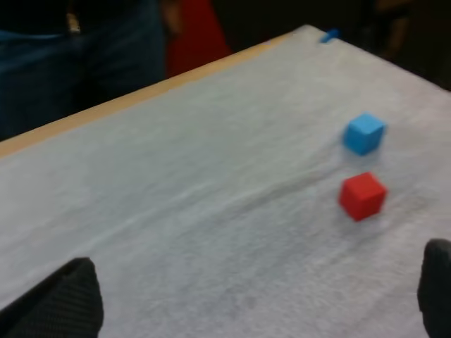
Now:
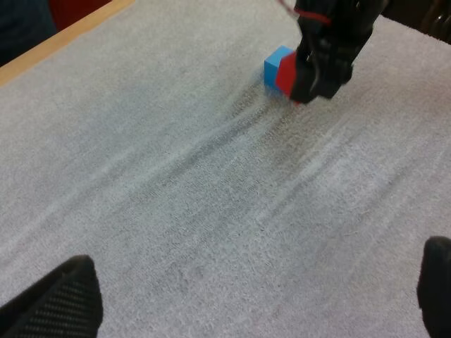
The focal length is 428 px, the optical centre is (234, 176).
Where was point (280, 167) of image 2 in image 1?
[345, 221]
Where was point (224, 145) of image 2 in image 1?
[294, 192]
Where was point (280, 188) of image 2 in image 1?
[342, 240]
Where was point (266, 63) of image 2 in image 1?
[348, 126]
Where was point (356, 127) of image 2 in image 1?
[429, 197]
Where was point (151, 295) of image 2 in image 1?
[202, 314]
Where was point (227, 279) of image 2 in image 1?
[276, 315]
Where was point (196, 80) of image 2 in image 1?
[278, 133]
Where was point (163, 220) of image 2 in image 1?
[226, 249]
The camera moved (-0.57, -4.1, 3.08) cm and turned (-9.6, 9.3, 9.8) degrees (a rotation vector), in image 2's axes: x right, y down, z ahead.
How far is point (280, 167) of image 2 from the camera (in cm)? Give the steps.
Same point in image 1: (345, 221)
Lens distortion: small
Corrected for the turn = (345, 221) rotated by (9.6, -9.3, -9.8) degrees = (273, 136)
Shift in y = 136 - 167 = -31 px
Pixels from centre = 136 - 176 = -40 px
Depth = (focal length × move down - pixels from centre × move ahead) / shift = (428 × (-4.1) - (-40) × 3.08) / (-31) = (-1754.8 - (-123.2)) / (-31) = -1631.6 / (-31) = 52.6 cm
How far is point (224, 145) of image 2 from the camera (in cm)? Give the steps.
Same point in image 1: (294, 192)
Lens distortion: small
Corrected for the turn = (294, 192) rotated by (9.6, -9.3, -9.8) degrees = (220, 116)
Shift in y = 116 - 145 = -29 px
Pixels from centre = 116 - 176 = -60 px
Depth = (focal length × move down - pixels from centre × move ahead) / shift = (428 × (-4.1) - (-60) × 3.08) / (-29) = (-1754.8 - (-184.8)) / (-29) = -1570 / (-29) = 54.1 cm
